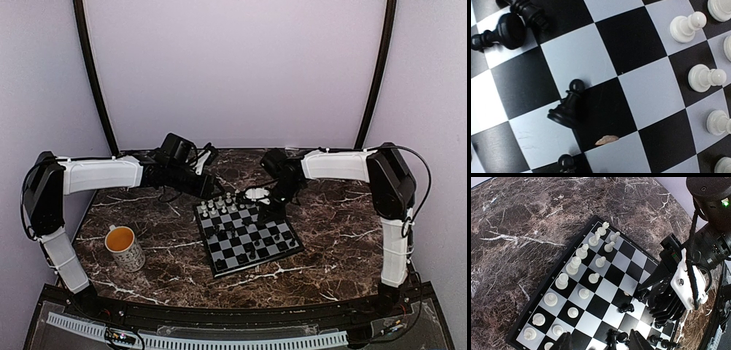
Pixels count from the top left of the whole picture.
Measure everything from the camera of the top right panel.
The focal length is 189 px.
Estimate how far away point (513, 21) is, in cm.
8.7
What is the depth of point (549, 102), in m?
0.100
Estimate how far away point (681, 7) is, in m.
0.094
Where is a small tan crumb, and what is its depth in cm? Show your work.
Location: (606, 139)
Endpoints: (595, 143), (617, 136)
Span in pixels = sqrt((617 - 595)^2 + (143 - 136)^2) = 23 px
Real span ≈ 1.3 cm
Distance from the camera = focal length * real span / span in pixels = 189 * 1.3 / 23 = 10.7 cm
